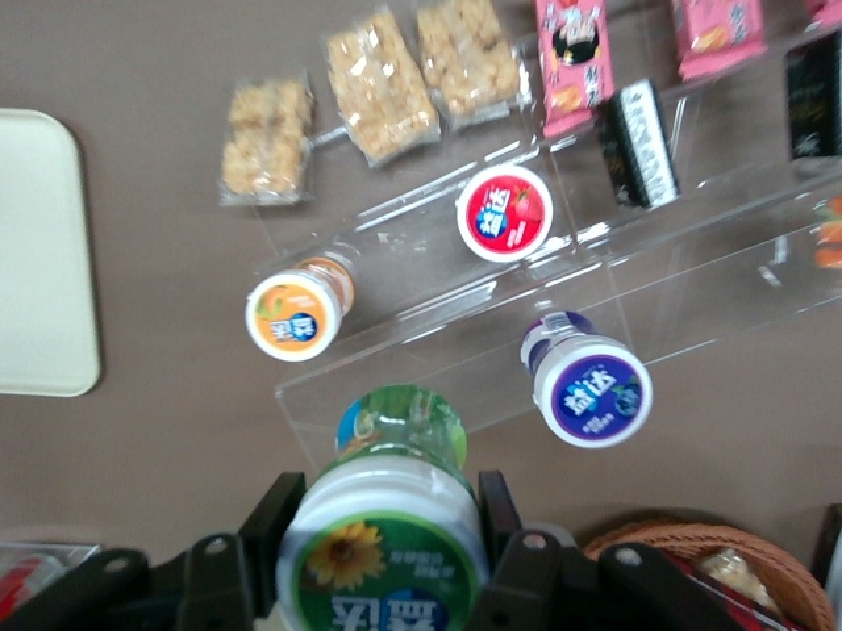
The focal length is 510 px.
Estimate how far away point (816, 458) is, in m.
0.501
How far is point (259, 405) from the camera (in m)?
0.507
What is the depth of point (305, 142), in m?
0.422
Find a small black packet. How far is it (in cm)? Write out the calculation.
Location: (633, 138)
Edges: (622, 90), (649, 207)
Size in pixels = √((649 − 622)² + (207 − 90)²) = 120 px
True size ≈ 7.2 cm
Depth = focal length × true size ÷ size in pixels = 510 × 7.2 ÷ 120 = 30.6 cm
